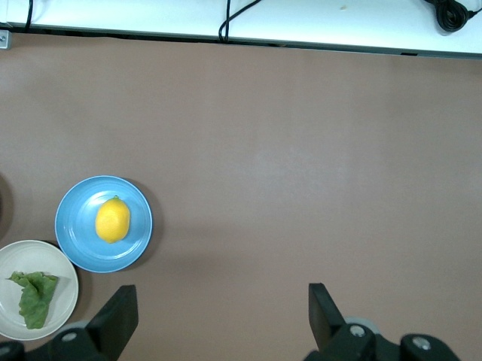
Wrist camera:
[INFO] longest extent of the lemon: 87 mm
[INFO] the lemon est. width: 61 mm
[INFO] the lemon z distance from camera: 556 mm
[INFO] the blue plate located at <79, 226> to the beige plate located at <38, 254> straight line: 102 mm
